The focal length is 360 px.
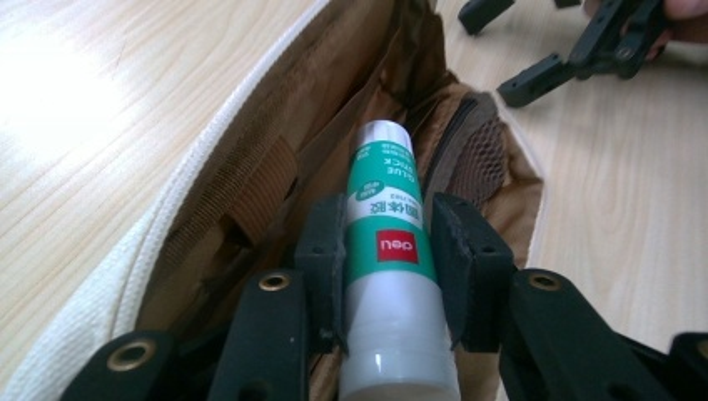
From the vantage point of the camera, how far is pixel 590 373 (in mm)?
50

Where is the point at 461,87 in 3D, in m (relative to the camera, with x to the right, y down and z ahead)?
(0.059, -0.063, 0.200)

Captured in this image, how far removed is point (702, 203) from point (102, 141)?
361 millimetres

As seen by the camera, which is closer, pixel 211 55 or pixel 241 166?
pixel 241 166

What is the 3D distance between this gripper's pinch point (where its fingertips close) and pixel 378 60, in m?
0.084

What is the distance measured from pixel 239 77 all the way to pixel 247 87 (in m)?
0.194

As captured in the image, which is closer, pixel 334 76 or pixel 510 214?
pixel 334 76

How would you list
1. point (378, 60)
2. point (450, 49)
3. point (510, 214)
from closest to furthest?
point (378, 60), point (510, 214), point (450, 49)

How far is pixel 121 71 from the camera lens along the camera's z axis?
0.807ft

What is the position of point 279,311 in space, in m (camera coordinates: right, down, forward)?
(-0.013, 0.020, 0.064)

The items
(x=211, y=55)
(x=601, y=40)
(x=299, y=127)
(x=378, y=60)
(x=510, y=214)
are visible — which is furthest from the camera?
(x=211, y=55)

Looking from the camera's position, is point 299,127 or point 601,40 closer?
point 299,127

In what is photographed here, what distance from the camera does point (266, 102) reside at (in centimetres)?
8.5

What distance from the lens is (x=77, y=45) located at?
255mm

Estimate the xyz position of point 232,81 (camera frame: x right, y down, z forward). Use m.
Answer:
(-0.084, -0.083, 0.250)

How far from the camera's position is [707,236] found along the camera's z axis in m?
0.204

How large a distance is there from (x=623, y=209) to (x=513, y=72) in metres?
0.126

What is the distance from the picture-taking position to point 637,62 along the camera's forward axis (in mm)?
198

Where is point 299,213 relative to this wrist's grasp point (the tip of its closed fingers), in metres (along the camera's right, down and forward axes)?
(-0.035, -0.002, 0.054)

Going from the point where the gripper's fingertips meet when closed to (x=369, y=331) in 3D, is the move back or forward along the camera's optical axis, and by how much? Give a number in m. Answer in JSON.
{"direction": "back", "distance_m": 0.037}

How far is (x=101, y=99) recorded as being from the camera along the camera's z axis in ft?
0.761

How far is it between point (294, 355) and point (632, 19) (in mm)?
251

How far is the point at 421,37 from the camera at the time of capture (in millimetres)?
189

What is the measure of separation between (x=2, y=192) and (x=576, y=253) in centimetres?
31.2

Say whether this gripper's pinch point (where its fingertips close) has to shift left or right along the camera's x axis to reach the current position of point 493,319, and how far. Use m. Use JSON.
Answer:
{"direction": "right", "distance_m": 0.020}

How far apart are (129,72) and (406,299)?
0.846 feet

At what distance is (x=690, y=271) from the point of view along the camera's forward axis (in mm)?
193
